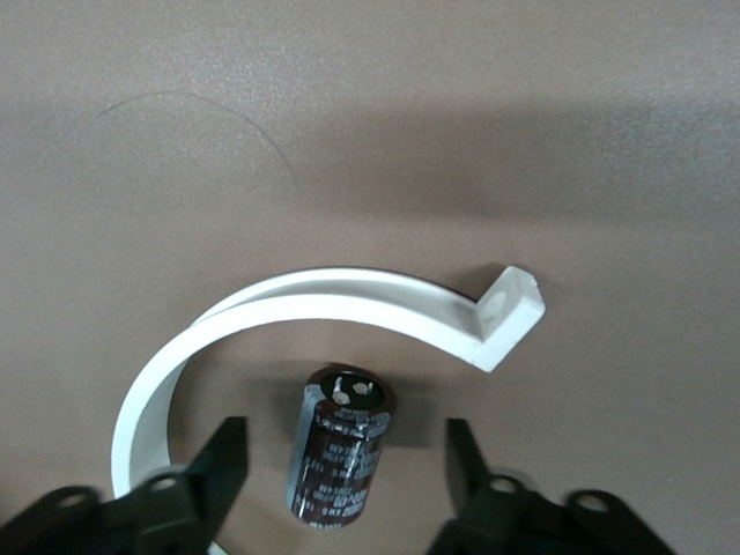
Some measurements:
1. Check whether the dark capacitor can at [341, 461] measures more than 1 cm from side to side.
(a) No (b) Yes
b
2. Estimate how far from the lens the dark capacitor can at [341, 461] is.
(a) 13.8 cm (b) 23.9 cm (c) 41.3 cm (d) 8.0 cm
a
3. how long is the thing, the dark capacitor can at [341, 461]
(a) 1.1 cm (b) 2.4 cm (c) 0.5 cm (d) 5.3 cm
d
